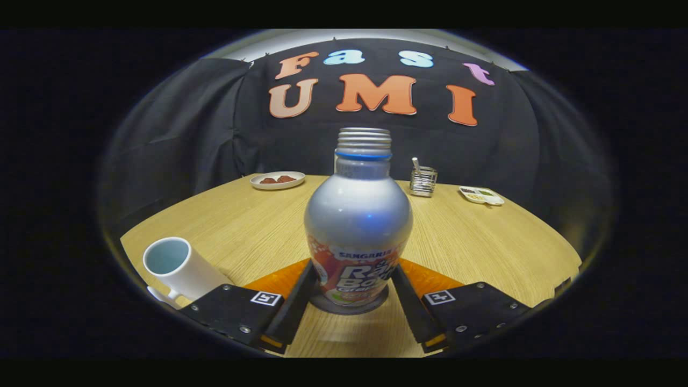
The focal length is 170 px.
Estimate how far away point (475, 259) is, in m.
0.209
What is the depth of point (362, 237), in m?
0.087
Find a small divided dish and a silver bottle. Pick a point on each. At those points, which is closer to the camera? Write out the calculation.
Small divided dish: pixel (481, 195), depth ≈ 50.2 cm
Silver bottle: pixel (358, 215), depth ≈ 8.7 cm
Depths: 8.7 < 50.2
Closer: silver bottle
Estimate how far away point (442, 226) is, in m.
0.331
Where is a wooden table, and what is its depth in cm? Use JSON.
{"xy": [473, 242], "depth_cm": 26.2}
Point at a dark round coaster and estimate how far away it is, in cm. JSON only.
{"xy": [322, 305], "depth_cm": 14.0}
